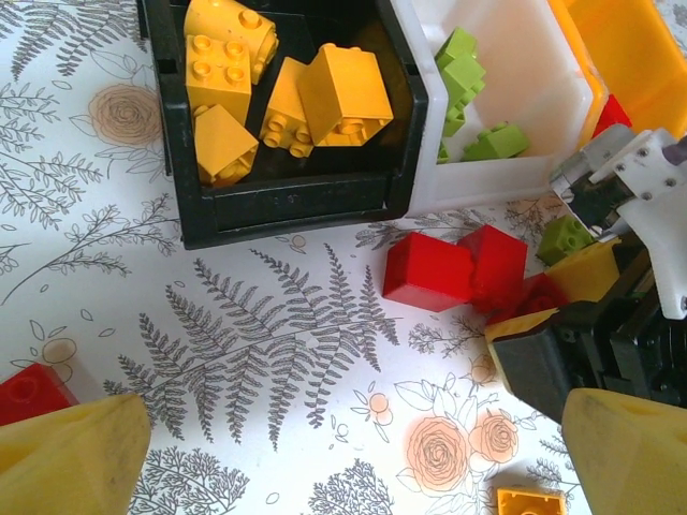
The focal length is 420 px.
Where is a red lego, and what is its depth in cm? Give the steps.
Location: (427, 274)
Edge pixels: (386, 261), (469, 284)
Size in the image = sqrt((469 - 386)**2 + (284 - 261)**2) = 86 px
True size ~ 4.8 cm
Depth = focal length * true size / size in the image = 420 * 4.8 / 86 = 23.4 cm
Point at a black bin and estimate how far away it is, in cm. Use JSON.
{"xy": [345, 185], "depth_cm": 21.2}
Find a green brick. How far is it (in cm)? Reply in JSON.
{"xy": [462, 43], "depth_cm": 29.3}
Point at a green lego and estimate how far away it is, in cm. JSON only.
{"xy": [566, 236], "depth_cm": 28.7}
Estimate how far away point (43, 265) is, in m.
0.19
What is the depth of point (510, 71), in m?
0.29
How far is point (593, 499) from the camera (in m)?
0.09
